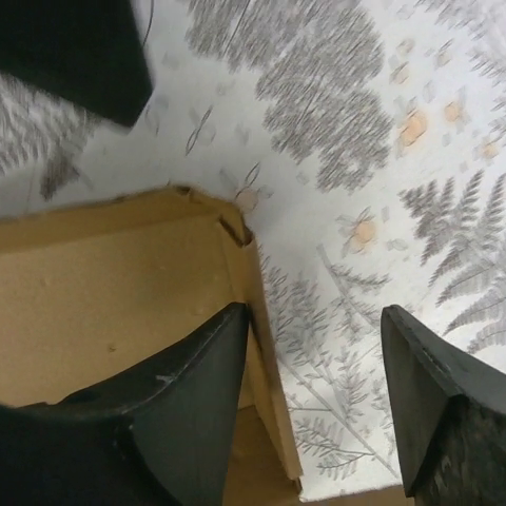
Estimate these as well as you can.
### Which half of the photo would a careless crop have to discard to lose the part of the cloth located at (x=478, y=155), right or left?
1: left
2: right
2

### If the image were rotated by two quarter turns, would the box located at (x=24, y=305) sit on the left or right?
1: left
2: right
2

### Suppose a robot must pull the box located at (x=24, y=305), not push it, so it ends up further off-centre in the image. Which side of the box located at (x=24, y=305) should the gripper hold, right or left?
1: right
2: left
2

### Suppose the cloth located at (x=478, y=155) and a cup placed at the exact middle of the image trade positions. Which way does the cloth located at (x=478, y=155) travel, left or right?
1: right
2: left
2

